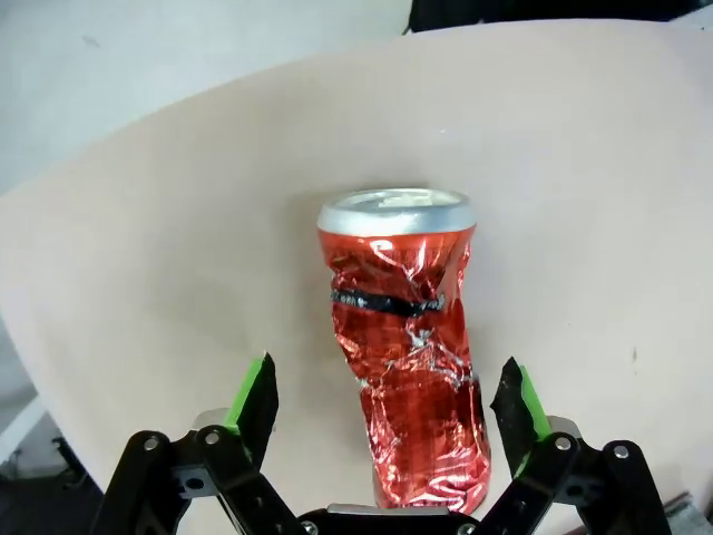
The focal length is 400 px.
Of the two, the point at (x=502, y=44) and the point at (x=315, y=497), which one is farther back? Use a full sentence.
Depth comparison of the point at (x=502, y=44) and the point at (x=315, y=497): the farther is the point at (x=315, y=497).

